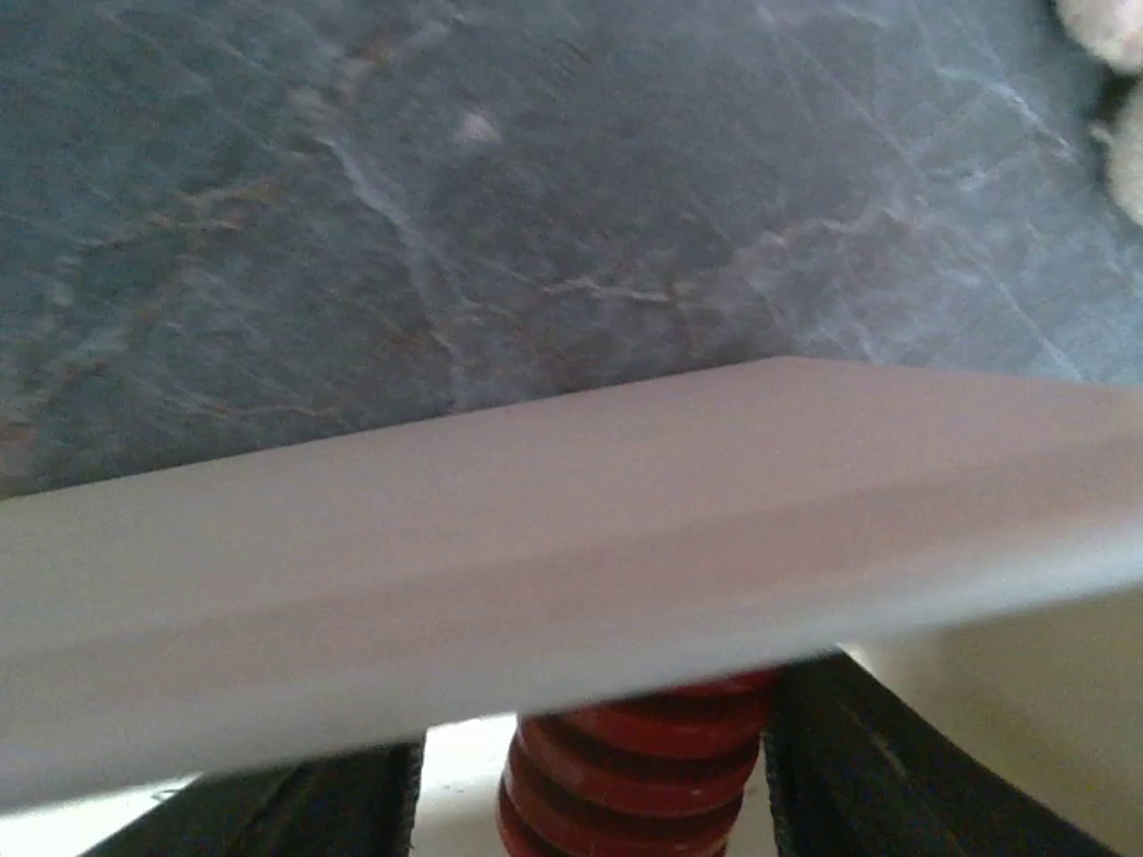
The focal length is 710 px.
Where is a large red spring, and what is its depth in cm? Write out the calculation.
Position in the image: (636, 777)
Endpoints: (508, 765), (754, 765)
Apparent size = 754 - 508 = 246 px
Actual size ≈ 3.1 cm
Distance from the camera = focal length * actual size / apparent size = 710 * 3.1 / 246 = 8.9 cm
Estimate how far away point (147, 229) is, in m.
0.087
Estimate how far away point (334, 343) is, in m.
0.092
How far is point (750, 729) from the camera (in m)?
0.082
